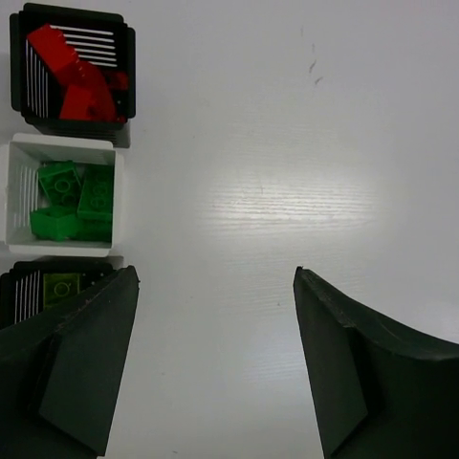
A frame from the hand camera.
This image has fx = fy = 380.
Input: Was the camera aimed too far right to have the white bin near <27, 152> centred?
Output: Yes.
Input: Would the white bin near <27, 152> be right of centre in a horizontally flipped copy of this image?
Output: Yes.
